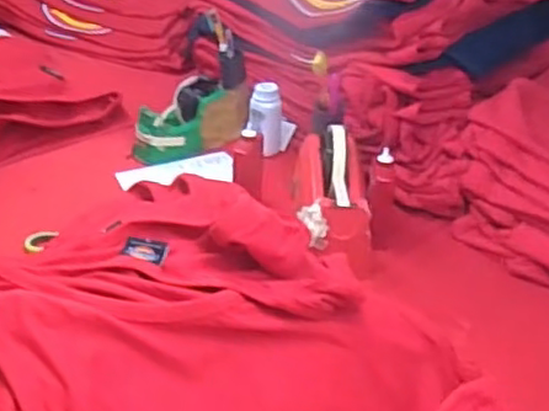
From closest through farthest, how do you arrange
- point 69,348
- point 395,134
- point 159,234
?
point 69,348 < point 159,234 < point 395,134

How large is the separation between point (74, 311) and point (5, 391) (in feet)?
0.27

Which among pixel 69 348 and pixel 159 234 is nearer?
pixel 69 348

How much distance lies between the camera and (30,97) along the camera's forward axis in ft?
3.67

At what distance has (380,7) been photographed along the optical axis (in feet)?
3.11

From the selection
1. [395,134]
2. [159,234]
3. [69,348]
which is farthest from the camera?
[395,134]

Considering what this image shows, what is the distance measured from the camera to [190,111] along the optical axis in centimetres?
109.6

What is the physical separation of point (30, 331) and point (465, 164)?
1.805 feet

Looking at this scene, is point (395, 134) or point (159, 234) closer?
point (159, 234)

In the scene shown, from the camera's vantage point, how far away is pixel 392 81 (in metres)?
0.94

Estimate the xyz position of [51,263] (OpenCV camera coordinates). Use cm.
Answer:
(-20.4, 5.3, 67.4)

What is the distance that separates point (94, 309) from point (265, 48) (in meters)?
0.70

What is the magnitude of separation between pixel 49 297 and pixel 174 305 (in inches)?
4.03

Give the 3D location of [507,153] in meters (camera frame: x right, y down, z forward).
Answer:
(0.261, -0.060, 0.896)

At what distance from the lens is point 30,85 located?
3.852ft

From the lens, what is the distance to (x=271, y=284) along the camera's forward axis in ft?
2.11

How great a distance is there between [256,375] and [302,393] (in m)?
0.04

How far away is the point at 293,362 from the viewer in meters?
0.64

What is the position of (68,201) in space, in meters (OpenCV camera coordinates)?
(-0.273, -0.006, 0.977)

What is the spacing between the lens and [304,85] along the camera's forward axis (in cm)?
115.9

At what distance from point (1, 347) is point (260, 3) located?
2.677 ft

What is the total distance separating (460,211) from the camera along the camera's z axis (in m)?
0.95
